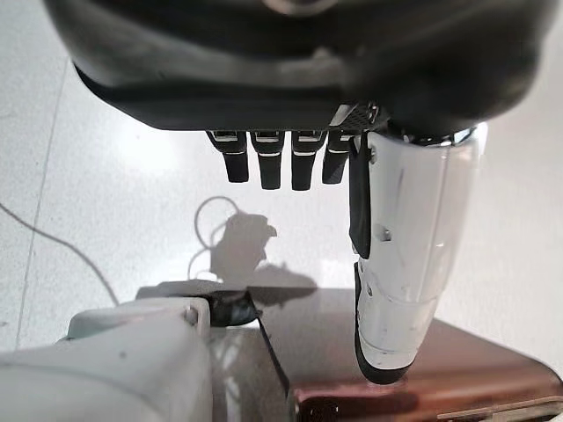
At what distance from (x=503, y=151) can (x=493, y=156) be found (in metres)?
0.046

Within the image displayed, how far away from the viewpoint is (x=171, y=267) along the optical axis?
0.551 meters

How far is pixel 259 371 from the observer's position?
0.539 m

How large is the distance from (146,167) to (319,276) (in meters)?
0.430

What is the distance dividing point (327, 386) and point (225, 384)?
397mm

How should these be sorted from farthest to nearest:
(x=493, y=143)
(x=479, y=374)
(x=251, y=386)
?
(x=493, y=143) > (x=251, y=386) > (x=479, y=374)

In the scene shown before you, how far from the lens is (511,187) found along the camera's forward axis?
31.68 inches

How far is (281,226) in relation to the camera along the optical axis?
2.055 feet

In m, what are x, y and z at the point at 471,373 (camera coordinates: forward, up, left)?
(0.248, -0.144, -0.159)

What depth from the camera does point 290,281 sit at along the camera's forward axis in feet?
1.963

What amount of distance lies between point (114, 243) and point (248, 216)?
257 millimetres

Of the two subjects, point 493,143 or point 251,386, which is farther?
point 493,143

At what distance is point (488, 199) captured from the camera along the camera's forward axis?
0.775 meters

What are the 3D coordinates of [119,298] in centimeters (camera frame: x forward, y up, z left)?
(51.9, -16.4, 30.7)

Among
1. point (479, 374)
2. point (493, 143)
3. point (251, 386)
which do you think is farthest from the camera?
point (493, 143)

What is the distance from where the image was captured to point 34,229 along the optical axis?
51.8cm

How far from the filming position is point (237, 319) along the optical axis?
1.788 ft

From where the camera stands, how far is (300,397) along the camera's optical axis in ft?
0.639

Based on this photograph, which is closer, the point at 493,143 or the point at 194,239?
the point at 194,239

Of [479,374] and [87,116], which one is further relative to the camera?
[87,116]

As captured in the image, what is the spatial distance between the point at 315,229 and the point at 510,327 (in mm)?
537

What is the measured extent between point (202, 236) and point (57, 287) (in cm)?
25.7

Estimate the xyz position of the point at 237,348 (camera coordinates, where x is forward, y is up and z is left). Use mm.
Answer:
(542, -266, 98)
